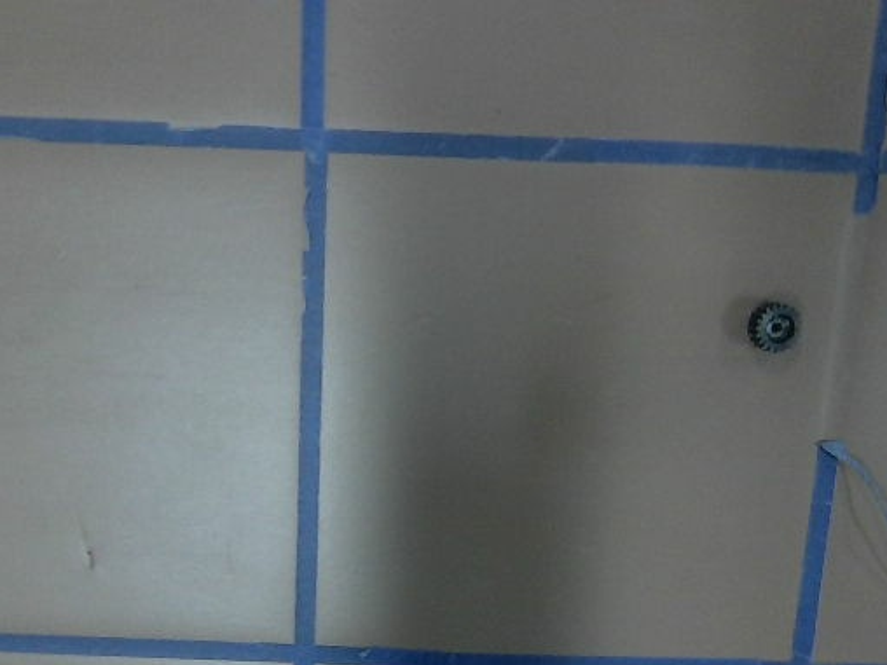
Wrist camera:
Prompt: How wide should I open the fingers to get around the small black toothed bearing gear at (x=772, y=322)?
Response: around 22 mm

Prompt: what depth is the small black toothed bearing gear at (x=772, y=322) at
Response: around 347 mm

